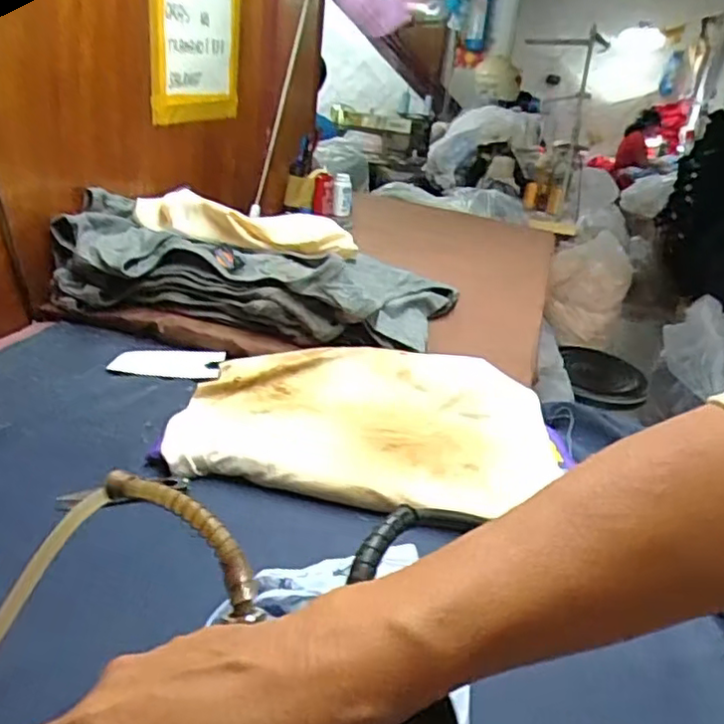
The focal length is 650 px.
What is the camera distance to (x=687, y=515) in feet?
0.73

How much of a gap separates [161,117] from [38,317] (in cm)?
46.1

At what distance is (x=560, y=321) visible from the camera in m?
2.52

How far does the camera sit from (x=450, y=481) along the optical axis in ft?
1.89

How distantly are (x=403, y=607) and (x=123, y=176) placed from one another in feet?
3.36

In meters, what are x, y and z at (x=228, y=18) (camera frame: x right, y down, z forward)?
(-0.272, -0.699, 1.317)

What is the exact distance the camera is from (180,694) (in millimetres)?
208

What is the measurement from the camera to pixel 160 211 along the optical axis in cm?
102.3

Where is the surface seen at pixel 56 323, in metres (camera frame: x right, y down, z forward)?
(-0.402, -0.050, 0.852)

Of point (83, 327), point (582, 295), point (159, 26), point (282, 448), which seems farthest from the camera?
point (582, 295)

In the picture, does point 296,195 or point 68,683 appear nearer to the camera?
point 68,683

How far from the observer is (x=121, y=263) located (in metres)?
0.83

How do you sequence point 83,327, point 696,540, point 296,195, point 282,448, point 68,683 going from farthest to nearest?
1. point 296,195
2. point 83,327
3. point 282,448
4. point 68,683
5. point 696,540

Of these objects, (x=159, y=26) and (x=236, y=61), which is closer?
(x=159, y=26)

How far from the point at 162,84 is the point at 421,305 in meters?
0.61

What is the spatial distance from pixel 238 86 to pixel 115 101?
0.48 metres

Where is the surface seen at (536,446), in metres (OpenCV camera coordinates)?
(0.181, 0.087, 0.670)

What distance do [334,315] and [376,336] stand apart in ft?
0.20

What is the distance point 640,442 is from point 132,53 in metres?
1.03

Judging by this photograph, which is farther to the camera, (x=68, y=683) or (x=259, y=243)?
(x=259, y=243)

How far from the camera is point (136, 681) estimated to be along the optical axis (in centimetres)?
21.7

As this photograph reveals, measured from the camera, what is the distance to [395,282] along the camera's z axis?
980mm

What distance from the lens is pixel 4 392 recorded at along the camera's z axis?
669 millimetres
